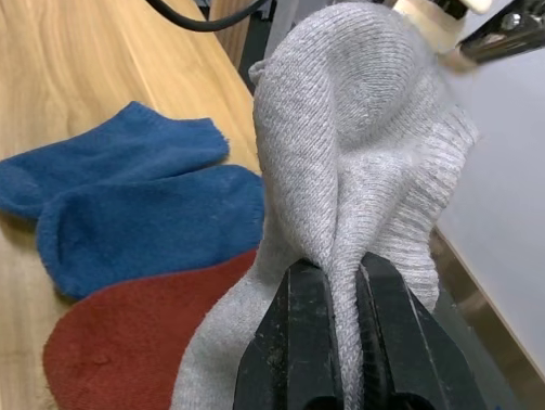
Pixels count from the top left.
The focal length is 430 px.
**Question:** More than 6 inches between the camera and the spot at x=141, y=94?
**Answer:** yep

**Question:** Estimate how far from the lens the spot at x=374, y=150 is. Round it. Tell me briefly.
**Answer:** Close to 4 inches.

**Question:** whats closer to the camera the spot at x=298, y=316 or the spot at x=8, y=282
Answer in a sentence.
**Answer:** I'd say the spot at x=298, y=316.

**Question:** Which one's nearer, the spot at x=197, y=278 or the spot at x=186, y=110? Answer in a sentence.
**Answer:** The spot at x=197, y=278 is nearer.

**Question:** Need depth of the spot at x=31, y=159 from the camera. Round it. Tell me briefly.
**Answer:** Looks like 12 inches.

